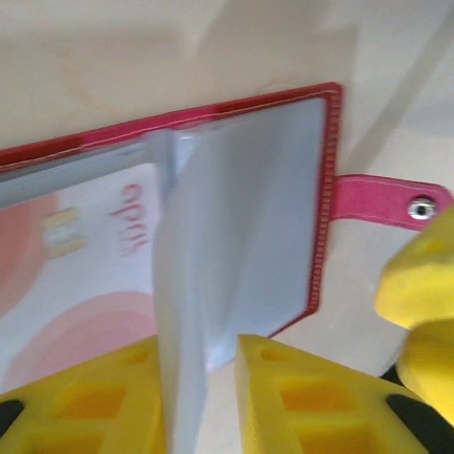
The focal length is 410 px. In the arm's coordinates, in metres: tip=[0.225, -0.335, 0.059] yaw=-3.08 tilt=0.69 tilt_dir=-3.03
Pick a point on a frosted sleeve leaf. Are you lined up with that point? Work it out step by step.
Frosted sleeve leaf: at (189, 297)
Where the gripper would land, going straight down: (134, 293)
Offset right in the picture ≈ 0.019 m
Offset up in the picture ≈ -0.010 m
Picture right, in the arm's axes = (cos(yaw), sin(yaw)) = (cos(-3.08), sin(-3.08)) = (-0.998, -0.062)
Picture up, in the arm's axes = (-sin(yaw), cos(yaw)) = (0.062, -0.998)
Move = offset right * picture right + offset up * picture up = 0.019 * (-0.998, -0.062) + (-0.010) * (0.062, -0.998) = (-0.020, 0.009) m
Target = tip + move = (0.225, -0.335) + (-0.020, 0.009) = (0.205, -0.326) m
Length of the move = sqrt((-0.020)^2 + 0.009^2) = 0.022 m
Lined up (within 0.02 m)? 0.022 >= 0.02, so no
